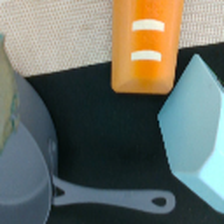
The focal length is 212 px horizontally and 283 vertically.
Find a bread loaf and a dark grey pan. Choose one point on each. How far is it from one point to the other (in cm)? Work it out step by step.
Bread loaf: at (147, 44), depth ~ 14.5 cm
Dark grey pan: at (21, 170), depth ~ 19.7 cm
Gap across the image ~ 13.0 cm
Depth gap = 19.7 - 14.5 = 5.2 cm
Total distance = sqrt(gap across the image**2 + depth gap**2) = sqrt(13.0**2 + 5.2**2) = 14.0 cm
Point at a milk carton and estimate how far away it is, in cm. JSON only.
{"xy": [196, 132], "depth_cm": 14.1}
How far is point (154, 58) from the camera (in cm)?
14.7
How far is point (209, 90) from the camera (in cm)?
14.3
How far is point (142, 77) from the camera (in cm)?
15.1
